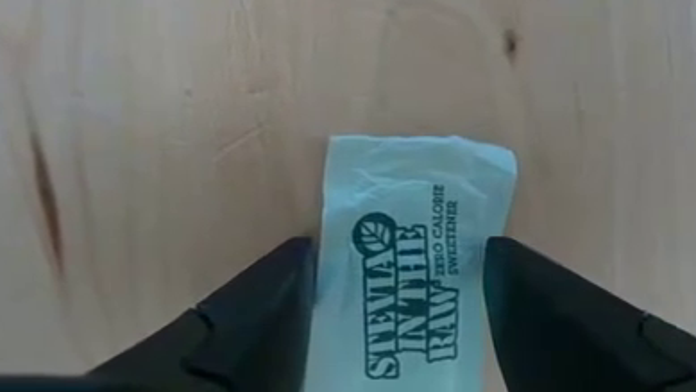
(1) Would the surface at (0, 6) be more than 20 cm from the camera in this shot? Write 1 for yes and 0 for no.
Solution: 0
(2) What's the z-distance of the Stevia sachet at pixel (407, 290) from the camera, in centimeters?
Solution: 11.1 cm
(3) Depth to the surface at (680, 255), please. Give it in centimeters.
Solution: 11.7 cm
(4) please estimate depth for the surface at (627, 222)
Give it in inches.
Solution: 4.5 in
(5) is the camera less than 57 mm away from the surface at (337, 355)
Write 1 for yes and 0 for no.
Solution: 0
